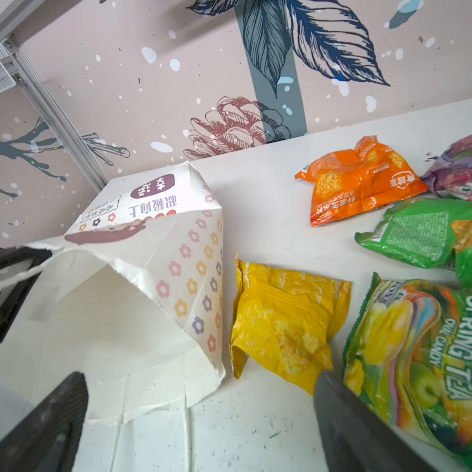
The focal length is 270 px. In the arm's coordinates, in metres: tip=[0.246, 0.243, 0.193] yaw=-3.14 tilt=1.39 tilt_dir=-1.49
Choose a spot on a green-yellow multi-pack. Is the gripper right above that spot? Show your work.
Green-yellow multi-pack: pixel (463, 360)
Going straight down, the gripper lands: below the image
Offset right in the image: about 0.117 m
Offset up in the image: about 0.035 m
Image right, in the arm's axes = (cos(yaw), sin(yaw)) = (cos(-3.14), sin(-3.14)) = (-1.000, -0.002)
Image up, in the arm's axes = (-sin(yaw), cos(yaw)) = (0.002, -1.000)
Move = offset right * image right + offset up * image up = 0.117 * (-1.000, -0.002) + 0.035 * (0.002, -1.000) = (-0.117, -0.035) m
New position = tip + move = (0.246, 0.243) + (-0.117, -0.035) = (0.129, 0.208) m
Distance to move = sqrt((-0.117)^2 + (-0.035)^2) = 0.122 m
Lined up (within 0.02 m)? 0.122 >= 0.02, so no
